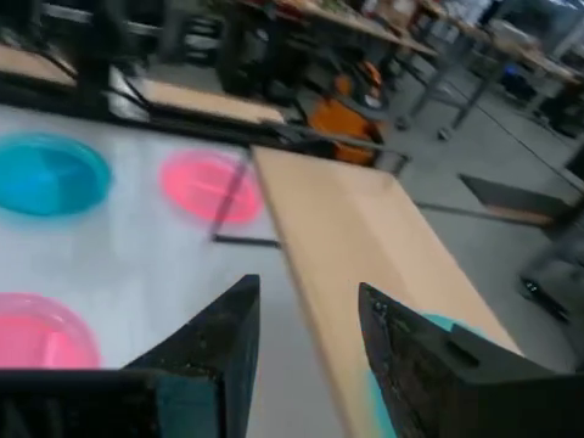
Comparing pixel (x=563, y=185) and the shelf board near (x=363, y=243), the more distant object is pixel (x=563, y=185).
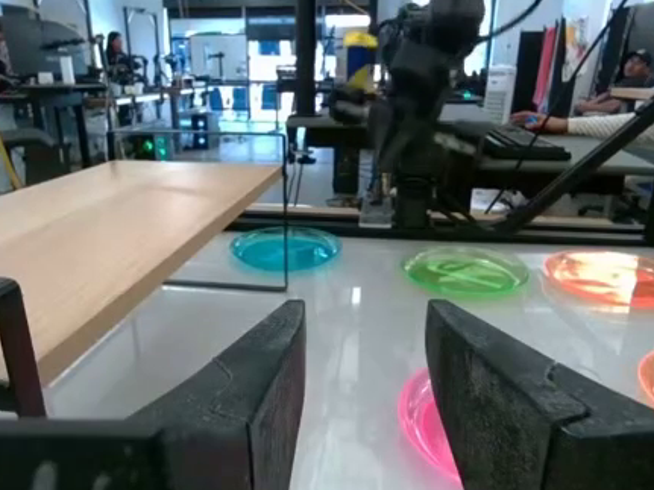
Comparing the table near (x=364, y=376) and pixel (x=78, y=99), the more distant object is pixel (x=78, y=99).
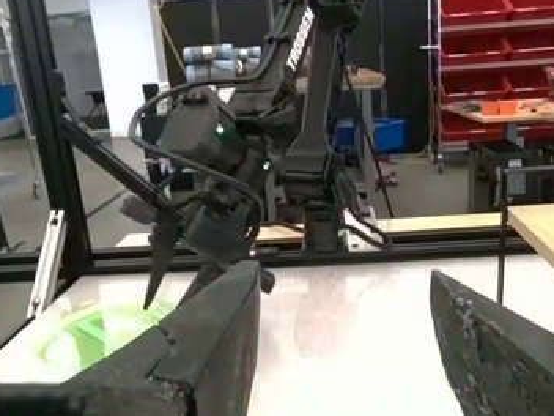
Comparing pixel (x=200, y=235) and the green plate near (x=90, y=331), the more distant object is the green plate near (x=90, y=331).
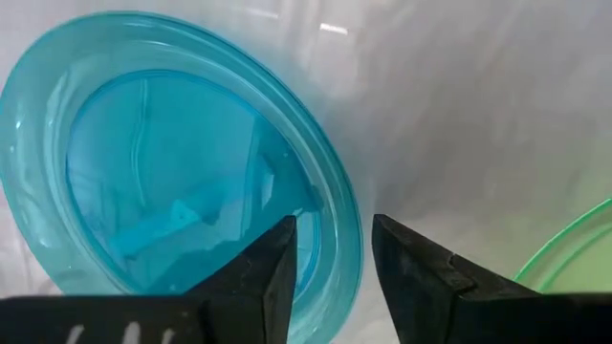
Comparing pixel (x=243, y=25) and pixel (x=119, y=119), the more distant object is pixel (x=119, y=119).
